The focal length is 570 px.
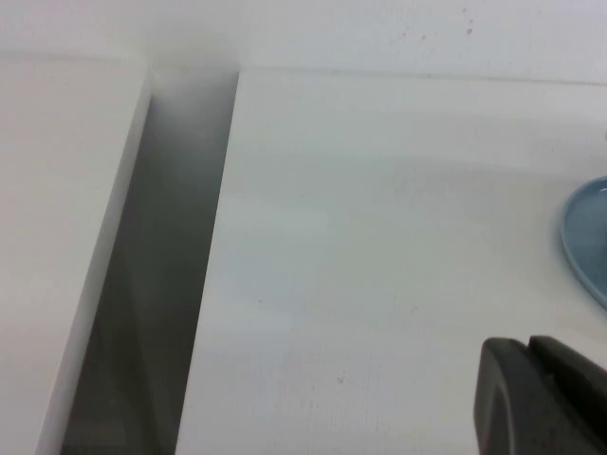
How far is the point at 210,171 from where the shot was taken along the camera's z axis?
2.083 feet

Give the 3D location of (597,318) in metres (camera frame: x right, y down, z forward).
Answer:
(0.172, 0.049, 0.335)

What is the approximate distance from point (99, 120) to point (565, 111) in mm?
410

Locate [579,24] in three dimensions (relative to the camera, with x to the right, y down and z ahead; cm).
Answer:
(25.7, -19.5, 53.2)

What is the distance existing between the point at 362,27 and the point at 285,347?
0.34 m

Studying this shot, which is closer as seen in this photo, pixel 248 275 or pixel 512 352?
pixel 512 352

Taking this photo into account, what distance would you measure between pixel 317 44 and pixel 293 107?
0.261 feet

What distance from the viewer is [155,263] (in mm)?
725

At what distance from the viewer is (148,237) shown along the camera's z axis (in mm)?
698

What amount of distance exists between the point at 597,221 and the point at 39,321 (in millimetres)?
362

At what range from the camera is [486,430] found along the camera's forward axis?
106mm

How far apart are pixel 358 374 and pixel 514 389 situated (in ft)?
0.70

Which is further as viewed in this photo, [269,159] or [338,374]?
[269,159]

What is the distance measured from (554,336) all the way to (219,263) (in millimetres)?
199

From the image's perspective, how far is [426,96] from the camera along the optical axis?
0.53 m

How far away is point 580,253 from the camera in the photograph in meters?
0.37

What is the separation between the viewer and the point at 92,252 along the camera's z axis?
0.36m

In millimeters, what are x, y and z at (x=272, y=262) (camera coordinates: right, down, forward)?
(-17, 17, 359)

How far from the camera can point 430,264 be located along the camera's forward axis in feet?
1.19

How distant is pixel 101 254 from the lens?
379mm

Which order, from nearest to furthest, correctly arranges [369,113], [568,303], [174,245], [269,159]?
1. [568,303]
2. [269,159]
3. [369,113]
4. [174,245]

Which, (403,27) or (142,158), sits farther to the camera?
(142,158)

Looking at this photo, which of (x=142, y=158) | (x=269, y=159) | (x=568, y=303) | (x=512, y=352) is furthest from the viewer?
(x=142, y=158)
